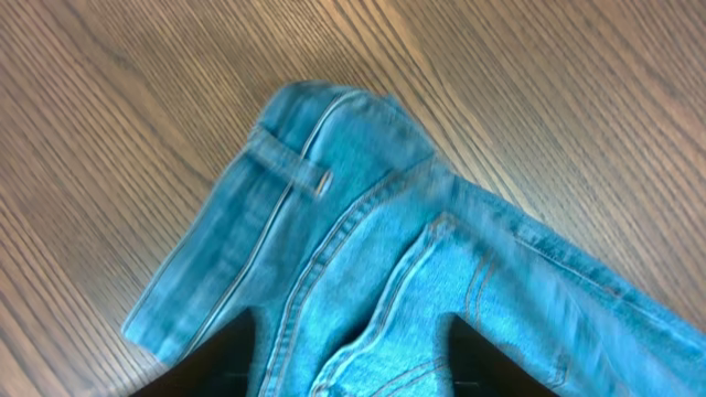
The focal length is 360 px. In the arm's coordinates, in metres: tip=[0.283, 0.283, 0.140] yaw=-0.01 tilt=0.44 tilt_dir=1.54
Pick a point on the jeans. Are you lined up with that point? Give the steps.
Jeans: at (346, 240)
Going straight down, the gripper lands at: (351, 252)
Offset right in the image ≈ -0.003 m
Offset up in the image ≈ 0.007 m
Image right, in the arm's axes = (cos(yaw), sin(yaw)) = (cos(-0.01), sin(-0.01)) = (1.000, -0.010)
Image up, in the arm's axes = (-sin(yaw), cos(yaw)) = (0.010, 1.000)
Move = offset right * image right + offset up * image up = -0.003 * (1.000, -0.010) + 0.007 * (0.010, 1.000) = (-0.003, 0.007) m
New position = tip + move = (0.283, 0.283) + (-0.003, 0.007) = (0.280, 0.290) m
Distance to move = sqrt((-0.003)^2 + 0.007^2) = 0.008 m
Lined up (within 0.02 m)? 0.008 < 0.02, so yes
